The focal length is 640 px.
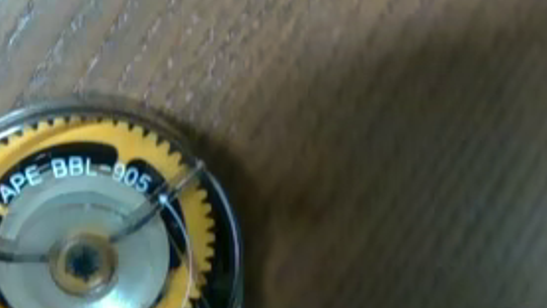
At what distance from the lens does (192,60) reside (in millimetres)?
102

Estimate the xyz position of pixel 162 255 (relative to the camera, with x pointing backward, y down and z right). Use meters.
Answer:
(-0.096, 0.015, -0.017)

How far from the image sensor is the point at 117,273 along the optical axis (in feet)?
0.310

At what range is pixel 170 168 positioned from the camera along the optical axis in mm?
97

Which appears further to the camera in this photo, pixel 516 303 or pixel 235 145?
pixel 516 303

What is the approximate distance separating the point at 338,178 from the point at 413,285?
26mm

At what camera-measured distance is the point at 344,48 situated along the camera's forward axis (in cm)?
10.8

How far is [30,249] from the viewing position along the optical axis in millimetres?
92

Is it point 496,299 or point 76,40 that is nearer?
point 76,40

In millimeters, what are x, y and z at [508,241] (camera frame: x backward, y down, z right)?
(-125, 16, 42)

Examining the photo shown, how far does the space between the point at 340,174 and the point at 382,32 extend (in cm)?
2.5

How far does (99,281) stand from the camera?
0.094 m

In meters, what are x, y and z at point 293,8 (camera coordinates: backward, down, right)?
(-0.104, -0.024, 0.003)

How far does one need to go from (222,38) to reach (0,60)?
3.5 cm

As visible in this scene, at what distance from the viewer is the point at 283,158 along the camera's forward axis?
110 mm

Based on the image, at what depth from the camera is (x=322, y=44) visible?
0.107 metres

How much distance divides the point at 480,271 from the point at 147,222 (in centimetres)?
6.5

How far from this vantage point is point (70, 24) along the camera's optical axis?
9.5 centimetres

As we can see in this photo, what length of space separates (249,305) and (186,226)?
2.4 centimetres
